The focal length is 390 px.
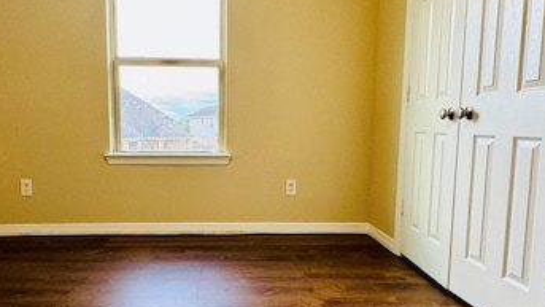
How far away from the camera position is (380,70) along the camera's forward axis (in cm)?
293

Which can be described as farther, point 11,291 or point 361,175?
point 361,175

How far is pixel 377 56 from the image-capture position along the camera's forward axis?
9.78 feet

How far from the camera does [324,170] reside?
303cm

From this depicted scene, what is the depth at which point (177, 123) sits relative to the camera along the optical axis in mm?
2871

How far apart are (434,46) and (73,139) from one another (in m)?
2.40

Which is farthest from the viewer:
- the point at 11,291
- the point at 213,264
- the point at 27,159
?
the point at 27,159

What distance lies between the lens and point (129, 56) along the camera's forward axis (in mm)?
2797

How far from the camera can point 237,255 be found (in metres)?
2.46

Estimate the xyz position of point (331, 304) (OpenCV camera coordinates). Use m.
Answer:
(0.26, 0.71, 1.84)

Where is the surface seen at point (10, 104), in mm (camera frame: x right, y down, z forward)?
(-1861, -346, 2643)

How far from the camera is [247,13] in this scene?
9.34 feet

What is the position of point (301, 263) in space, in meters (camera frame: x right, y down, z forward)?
(0.16, 0.67, 2.38)

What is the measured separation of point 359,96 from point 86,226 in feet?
7.38

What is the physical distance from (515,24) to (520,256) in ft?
2.93

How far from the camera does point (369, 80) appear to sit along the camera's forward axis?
302 cm

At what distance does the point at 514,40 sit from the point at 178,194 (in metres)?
2.19

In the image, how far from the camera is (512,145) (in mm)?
1636

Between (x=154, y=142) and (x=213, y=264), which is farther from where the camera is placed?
(x=154, y=142)

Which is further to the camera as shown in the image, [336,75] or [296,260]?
[336,75]

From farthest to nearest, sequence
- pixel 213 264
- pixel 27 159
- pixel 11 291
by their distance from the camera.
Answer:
pixel 27 159
pixel 213 264
pixel 11 291

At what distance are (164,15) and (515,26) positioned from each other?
2.15m

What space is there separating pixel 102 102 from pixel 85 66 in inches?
11.0
